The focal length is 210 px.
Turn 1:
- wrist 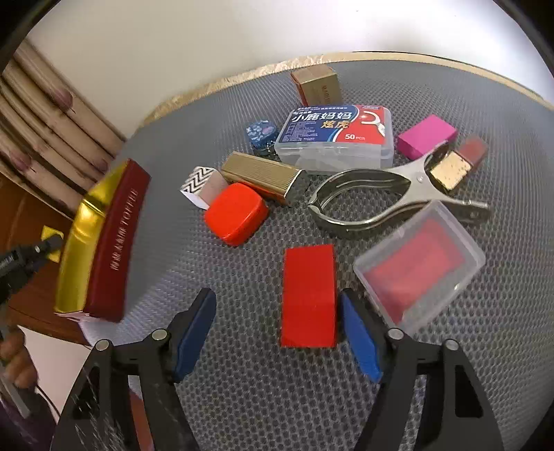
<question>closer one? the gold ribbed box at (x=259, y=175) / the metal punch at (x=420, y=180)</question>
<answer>the metal punch</answer>
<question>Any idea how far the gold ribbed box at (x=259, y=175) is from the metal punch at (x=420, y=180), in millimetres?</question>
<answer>approx. 110 millimetres</answer>
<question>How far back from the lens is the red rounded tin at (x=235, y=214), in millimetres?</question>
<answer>approx. 148 millimetres</answer>
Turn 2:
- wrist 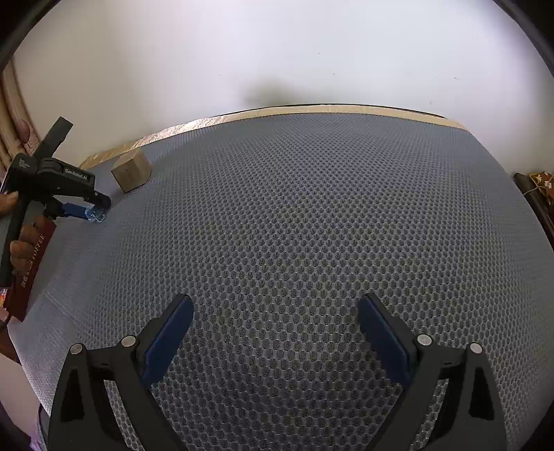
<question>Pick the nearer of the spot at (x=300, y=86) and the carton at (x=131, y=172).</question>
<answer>the carton at (x=131, y=172)</answer>
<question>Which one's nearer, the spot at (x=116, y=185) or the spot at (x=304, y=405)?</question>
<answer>the spot at (x=304, y=405)</answer>
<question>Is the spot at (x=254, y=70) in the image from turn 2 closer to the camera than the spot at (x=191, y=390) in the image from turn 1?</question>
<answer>no</answer>
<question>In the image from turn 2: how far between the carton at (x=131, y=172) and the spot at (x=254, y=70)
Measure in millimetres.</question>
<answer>approx. 307 millimetres</answer>
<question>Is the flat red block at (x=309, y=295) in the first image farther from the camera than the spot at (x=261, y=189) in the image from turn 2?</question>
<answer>no</answer>
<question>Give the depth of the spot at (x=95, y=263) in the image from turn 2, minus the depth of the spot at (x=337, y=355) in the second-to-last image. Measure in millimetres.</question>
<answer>98 millimetres</answer>
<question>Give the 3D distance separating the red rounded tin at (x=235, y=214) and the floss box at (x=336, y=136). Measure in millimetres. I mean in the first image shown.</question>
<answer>approx. 88 millimetres</answer>
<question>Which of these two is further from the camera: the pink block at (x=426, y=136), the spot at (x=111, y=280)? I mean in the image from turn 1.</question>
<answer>the spot at (x=111, y=280)</answer>
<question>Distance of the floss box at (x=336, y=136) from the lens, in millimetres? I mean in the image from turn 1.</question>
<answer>approx. 127 millimetres</answer>
